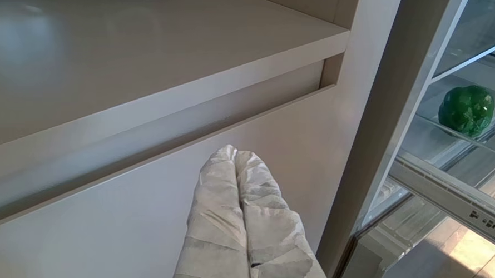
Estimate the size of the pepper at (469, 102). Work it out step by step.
Physical size ≈ 8.1 cm
Edge pixels: (458, 132), (477, 85)
Apparent size = √((477 − 458)² + (132 − 85)²) = 51 px
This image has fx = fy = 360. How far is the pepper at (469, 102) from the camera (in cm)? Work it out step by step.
Distance from the camera = focal length × physical size / apparent size = 360 × 8.1 / 51 = 57.2 cm
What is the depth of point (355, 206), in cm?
50.4
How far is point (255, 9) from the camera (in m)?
0.33
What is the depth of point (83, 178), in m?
0.24
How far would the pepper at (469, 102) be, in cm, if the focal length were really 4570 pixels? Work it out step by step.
Distance from the camera = focal length × physical size / apparent size = 4570 × 8.1 / 51 = 725.8 cm
